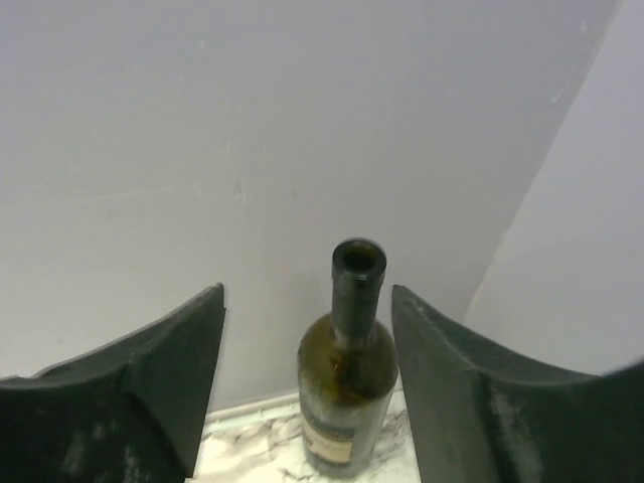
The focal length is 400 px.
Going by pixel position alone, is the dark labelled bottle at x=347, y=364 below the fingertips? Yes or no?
Yes.
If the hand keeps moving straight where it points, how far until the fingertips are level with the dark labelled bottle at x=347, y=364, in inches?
1.0 in.
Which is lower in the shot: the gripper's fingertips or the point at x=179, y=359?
The point at x=179, y=359.
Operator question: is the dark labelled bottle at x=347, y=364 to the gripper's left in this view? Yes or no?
No.
